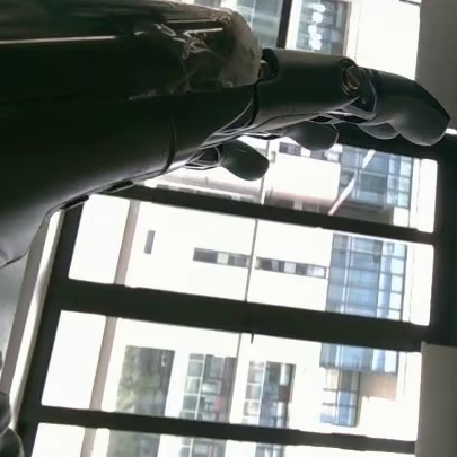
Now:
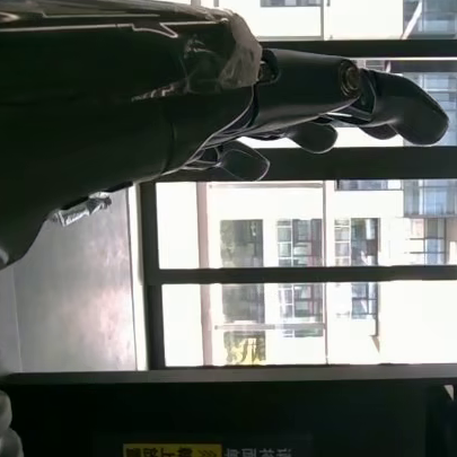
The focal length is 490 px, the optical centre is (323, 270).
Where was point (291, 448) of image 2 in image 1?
out of view
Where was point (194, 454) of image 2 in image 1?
out of view
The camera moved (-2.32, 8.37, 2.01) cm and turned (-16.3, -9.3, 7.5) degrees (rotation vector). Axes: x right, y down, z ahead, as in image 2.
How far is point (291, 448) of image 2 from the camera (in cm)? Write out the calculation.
Same point in image 1: out of view, so can't triangulate
Estimated depth ≈ 43.4 cm
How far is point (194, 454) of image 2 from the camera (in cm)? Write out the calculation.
Same point in image 1: out of view, so can't triangulate
Estimated depth ≈ 43.4 cm
